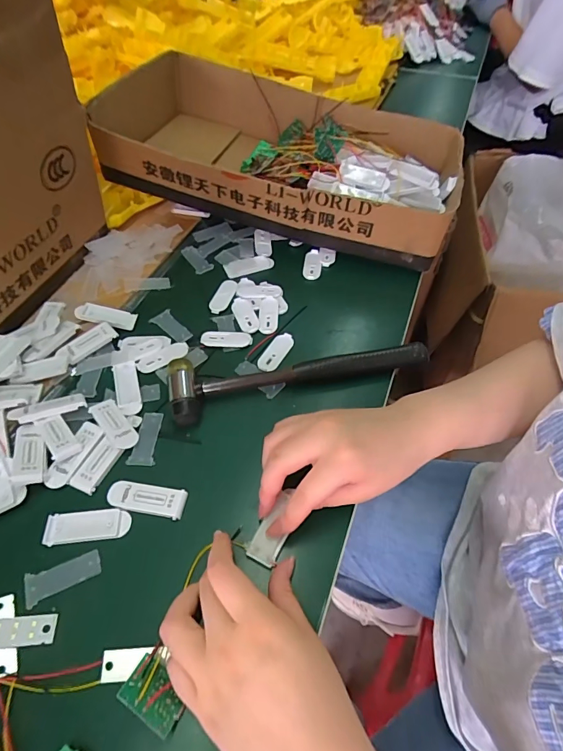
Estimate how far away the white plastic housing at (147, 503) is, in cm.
30.5
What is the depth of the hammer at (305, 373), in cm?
37.4
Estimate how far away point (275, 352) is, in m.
0.39
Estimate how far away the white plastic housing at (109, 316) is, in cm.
41.0
